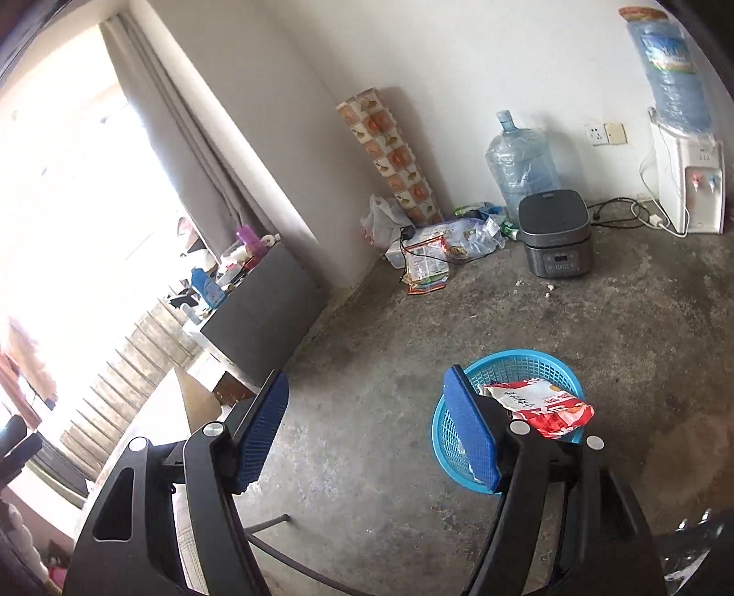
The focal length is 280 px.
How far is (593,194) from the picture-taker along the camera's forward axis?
2.818 ft

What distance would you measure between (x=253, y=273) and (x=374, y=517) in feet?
3.331

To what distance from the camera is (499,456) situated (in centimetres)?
6.6

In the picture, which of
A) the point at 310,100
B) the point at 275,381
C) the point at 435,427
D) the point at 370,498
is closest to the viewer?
the point at 275,381

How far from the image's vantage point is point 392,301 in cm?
115.7

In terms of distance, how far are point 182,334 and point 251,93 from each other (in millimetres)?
1988

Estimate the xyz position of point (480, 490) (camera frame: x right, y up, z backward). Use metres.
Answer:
(0.163, -0.262, -0.308)

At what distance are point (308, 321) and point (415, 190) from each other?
2.724 ft

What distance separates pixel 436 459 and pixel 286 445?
53.3 cm

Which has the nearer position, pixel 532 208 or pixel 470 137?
pixel 532 208

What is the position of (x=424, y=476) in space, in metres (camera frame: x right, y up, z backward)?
(0.140, -0.405, -0.561)

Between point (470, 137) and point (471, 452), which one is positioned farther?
point (470, 137)

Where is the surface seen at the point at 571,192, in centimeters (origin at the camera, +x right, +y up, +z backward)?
(67.9, 36.2, -68.5)

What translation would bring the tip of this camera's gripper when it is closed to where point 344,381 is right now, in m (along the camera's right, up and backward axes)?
(-0.071, -0.235, -0.831)

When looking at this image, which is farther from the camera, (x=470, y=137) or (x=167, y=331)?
(x=167, y=331)

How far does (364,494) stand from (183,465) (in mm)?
691

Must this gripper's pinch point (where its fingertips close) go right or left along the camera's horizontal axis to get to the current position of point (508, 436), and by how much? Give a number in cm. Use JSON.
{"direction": "right", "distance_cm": 4.2}

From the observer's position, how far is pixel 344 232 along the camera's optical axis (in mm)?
1357

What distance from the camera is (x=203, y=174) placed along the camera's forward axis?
1195mm

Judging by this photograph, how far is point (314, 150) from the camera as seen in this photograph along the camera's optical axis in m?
1.207

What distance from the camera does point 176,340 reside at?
204.7 centimetres

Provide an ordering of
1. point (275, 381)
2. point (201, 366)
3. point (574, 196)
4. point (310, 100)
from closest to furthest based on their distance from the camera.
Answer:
point (275, 381)
point (574, 196)
point (310, 100)
point (201, 366)

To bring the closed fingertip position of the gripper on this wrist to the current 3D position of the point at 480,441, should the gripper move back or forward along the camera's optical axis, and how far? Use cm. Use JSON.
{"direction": "back", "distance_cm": 5.5}

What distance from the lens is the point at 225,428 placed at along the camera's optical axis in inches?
2.93

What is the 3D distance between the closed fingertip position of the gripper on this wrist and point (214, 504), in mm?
91

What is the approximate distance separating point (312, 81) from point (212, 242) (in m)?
1.027

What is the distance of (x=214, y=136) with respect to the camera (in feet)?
3.580
